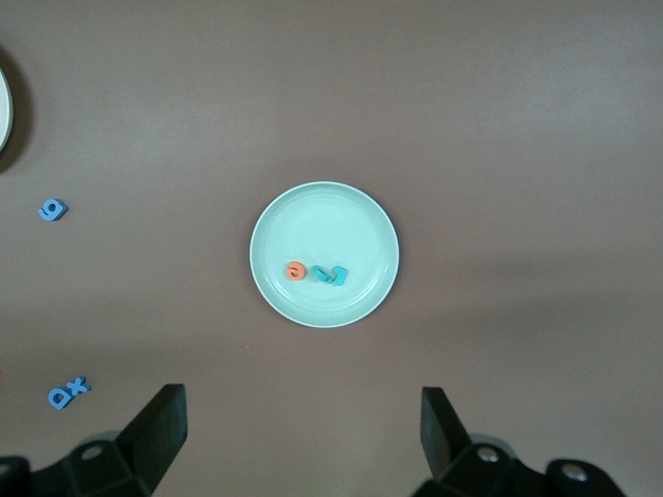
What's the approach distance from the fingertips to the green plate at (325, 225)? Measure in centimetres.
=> Roughly 39.1 centimetres ahead of the tips.
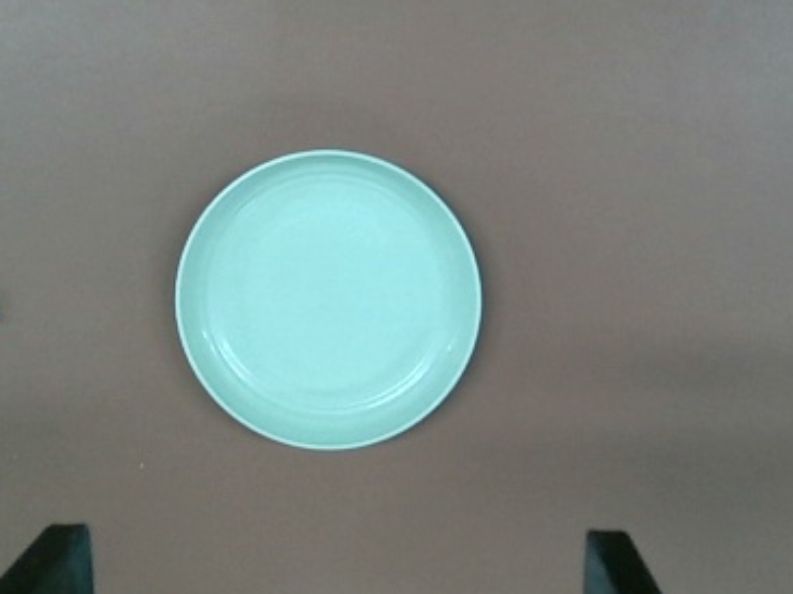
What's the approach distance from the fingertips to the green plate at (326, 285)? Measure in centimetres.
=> Roughly 40.1 centimetres ahead of the tips.
